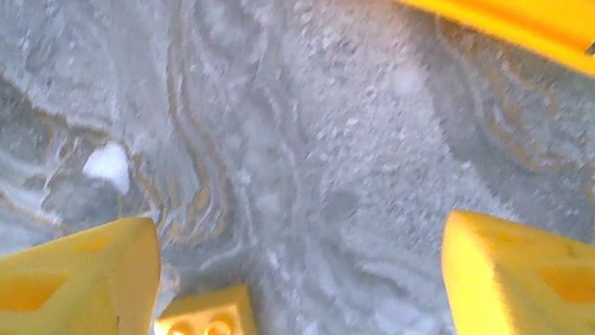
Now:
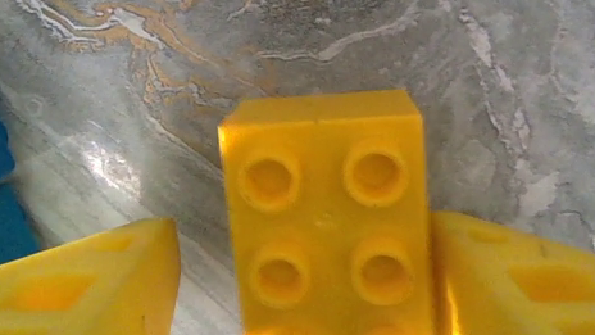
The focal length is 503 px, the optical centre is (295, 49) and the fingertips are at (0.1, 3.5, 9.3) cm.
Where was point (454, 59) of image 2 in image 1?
[261, 266]
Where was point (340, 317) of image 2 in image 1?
out of view
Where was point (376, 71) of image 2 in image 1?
[226, 274]
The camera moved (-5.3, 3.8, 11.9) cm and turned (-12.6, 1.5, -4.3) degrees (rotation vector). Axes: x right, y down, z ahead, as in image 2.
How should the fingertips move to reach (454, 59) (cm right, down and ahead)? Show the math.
In image 1: (261, 266)
Lens distortion: small
Without the rotation = (261, 266) rotated by (12.6, -1.5, 4.3) degrees = (239, 141)
Disparity in x = 239 - 454 = -215 px
Pixels from centre = 239 - 295 = -56 px
Depth = (focal length * move right - pixels from centre * move ahead) / disparity = (503 * (-5.3) - (-56) * 11.9) / (-215) = (-2665.9 - (-666.4)) / (-215) = -1999.5 / (-215) = 9.3 cm
Right of the camera = (x - centre x) * depth / focal length = (454 - 295) * 9.3 / 503 = 2.9 cm
Down from the camera = (y - centre y) * depth / focal length = (59 - 49) * 9.3 / 503 = 0.2 cm
Offset = (right, down, depth) - fingertips = (2.9, 0.2, 9.3) - (0.1, 3.5, 9.3) = (2.8, -3.3, 0.0) cm
Between the fingers? no
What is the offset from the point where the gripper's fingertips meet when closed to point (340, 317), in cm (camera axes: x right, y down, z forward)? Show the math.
In image 1: out of view, so can't triangulate
Estimated depth: about 8.1 cm
Right of the camera = (x - centre x) * depth / focal length = (340 - 295) * 8.1 / 503 = 0.7 cm
Down from the camera = (y - centre y) * depth / focal length = (317 - 49) * 8.1 / 503 = 4.3 cm
Offset = (right, down, depth) - fingertips = (0.7, 4.3, 8.1) - (0.1, 3.5, 9.3) = (0.6, 0.8, -1.2) cm
Between the fingers? yes
